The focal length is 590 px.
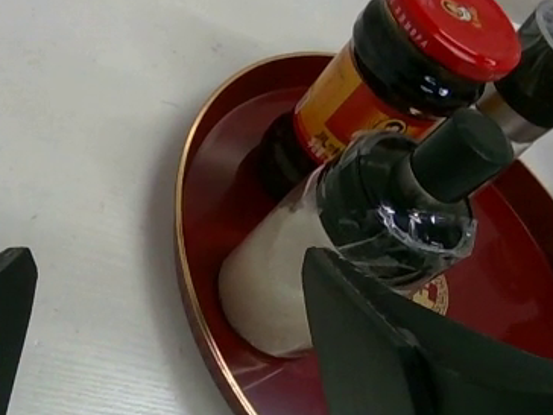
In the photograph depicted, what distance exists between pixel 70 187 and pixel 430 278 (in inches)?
6.74

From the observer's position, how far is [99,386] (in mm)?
245

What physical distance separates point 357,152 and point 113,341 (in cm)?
13.3

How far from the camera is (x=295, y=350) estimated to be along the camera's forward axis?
11.17 inches

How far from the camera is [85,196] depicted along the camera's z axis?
286 millimetres

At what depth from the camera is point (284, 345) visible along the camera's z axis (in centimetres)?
27.9

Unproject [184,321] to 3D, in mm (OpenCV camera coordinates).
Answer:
(-44, 54, 280)

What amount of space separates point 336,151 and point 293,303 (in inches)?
3.40

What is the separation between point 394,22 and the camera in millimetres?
254

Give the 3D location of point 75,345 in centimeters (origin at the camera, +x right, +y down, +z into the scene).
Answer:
(-8.7, 6.0, 24.7)

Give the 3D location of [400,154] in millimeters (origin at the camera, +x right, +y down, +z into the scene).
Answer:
(44, -19, 224)

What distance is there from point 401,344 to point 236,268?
0.653ft

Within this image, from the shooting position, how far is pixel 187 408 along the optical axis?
26.0 cm

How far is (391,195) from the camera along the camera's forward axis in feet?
0.703

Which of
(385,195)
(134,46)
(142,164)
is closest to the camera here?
(385,195)

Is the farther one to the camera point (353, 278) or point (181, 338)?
point (181, 338)

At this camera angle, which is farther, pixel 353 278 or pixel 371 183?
pixel 371 183

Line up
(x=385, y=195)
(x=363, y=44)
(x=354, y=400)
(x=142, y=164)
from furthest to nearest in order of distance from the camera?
(x=142, y=164), (x=363, y=44), (x=385, y=195), (x=354, y=400)

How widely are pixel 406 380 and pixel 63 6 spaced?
0.330 metres

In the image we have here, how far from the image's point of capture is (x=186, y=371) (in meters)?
0.268

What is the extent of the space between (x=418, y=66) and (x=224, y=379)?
155mm

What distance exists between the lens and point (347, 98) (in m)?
0.284

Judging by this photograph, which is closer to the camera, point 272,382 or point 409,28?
point 409,28
